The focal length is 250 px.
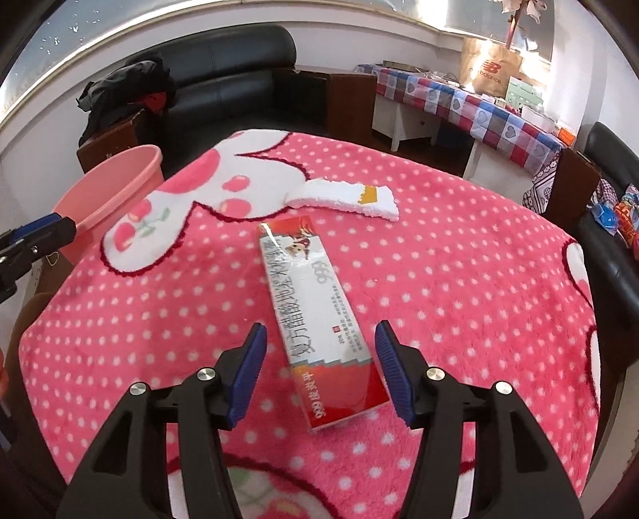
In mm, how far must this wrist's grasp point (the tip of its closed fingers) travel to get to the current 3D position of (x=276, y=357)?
33

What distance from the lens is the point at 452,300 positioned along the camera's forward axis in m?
0.160

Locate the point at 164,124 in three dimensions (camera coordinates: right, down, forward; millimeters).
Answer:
(-622, -552, 720)

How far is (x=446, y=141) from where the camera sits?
1.474 meters

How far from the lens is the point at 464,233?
0.202 meters

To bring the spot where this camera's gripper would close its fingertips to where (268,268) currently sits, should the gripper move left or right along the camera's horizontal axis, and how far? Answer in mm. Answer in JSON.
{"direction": "left", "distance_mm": 33}

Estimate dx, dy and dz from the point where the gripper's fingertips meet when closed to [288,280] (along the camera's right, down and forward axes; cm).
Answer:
(-2.0, -2.7, 1.1)

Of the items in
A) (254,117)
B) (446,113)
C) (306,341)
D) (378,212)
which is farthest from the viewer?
(446,113)

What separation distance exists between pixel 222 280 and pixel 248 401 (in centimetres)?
10.7

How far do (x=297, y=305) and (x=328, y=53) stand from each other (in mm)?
1598

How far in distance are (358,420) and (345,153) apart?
10.46 inches

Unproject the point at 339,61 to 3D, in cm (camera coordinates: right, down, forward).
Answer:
(11.6, -125.7, 115.1)

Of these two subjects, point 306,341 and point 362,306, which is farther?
point 362,306

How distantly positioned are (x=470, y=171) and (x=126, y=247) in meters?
1.332

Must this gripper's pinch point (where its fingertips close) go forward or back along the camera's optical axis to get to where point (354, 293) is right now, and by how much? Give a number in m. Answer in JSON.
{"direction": "forward", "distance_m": 0.036}

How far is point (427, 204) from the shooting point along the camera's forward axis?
22.7 centimetres

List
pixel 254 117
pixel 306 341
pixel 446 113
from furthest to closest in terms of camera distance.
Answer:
pixel 446 113 → pixel 254 117 → pixel 306 341

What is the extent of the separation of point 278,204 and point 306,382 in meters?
0.165

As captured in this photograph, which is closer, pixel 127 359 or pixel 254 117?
pixel 127 359

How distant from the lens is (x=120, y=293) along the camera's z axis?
15.5 cm

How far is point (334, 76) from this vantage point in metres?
0.552

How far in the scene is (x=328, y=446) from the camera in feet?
0.334

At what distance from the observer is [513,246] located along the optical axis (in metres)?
0.188

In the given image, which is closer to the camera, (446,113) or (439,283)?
(439,283)

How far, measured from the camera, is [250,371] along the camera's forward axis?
0.292ft

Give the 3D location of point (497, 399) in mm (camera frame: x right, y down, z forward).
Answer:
(58, 45, 56)

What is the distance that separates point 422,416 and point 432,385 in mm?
12
